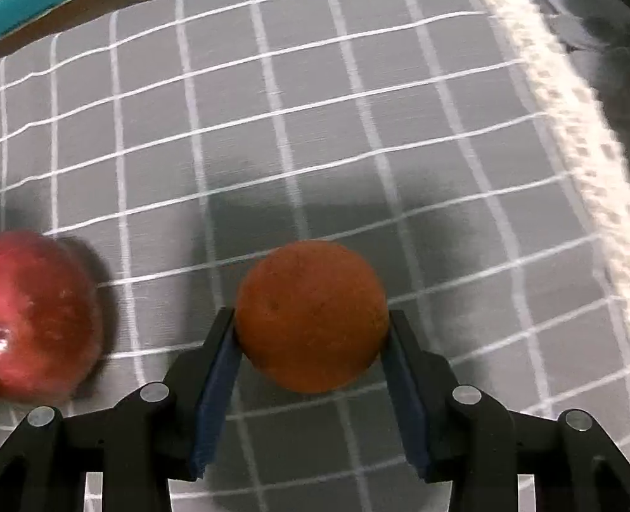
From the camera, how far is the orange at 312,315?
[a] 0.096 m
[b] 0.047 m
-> a
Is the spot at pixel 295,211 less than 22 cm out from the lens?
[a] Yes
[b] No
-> a
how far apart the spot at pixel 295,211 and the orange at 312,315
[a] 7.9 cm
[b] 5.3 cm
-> a
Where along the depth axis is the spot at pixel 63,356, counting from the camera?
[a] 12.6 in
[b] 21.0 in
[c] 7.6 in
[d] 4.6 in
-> d
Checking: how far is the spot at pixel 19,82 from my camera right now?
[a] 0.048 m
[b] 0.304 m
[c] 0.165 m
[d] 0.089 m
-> c
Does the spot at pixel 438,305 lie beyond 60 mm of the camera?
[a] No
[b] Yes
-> b
